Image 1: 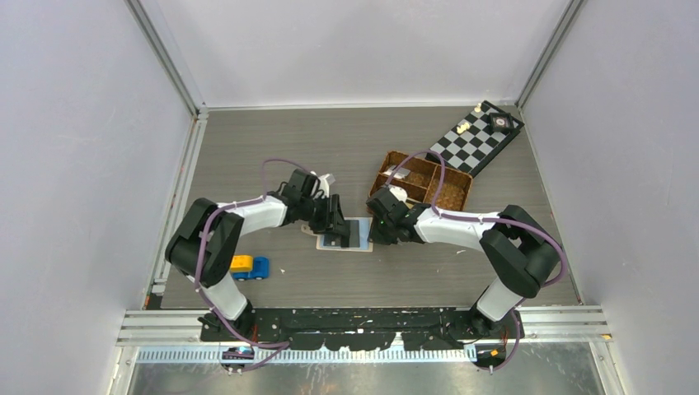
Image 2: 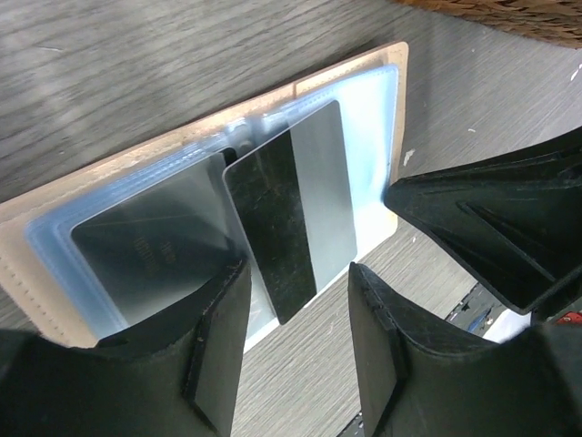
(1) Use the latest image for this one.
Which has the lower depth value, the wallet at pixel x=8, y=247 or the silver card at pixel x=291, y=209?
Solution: The wallet is the nearer one.
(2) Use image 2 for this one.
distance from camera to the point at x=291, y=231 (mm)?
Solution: It's 157 millimeters away.
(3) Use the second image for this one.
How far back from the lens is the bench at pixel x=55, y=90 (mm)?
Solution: I'd say 97 millimeters.
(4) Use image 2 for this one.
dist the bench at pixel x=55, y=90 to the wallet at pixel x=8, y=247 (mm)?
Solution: Roughly 41 millimeters.
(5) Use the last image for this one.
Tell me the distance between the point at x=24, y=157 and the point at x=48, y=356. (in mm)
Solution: Roughly 79 millimeters.
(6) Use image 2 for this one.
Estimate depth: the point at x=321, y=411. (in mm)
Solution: Roughly 256 millimeters.
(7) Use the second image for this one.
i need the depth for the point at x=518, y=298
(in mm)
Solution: I'd say 167 millimeters.
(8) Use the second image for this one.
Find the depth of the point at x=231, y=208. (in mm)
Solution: That's 135 millimeters.
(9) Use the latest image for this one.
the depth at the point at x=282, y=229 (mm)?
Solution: It's 153 millimeters away.
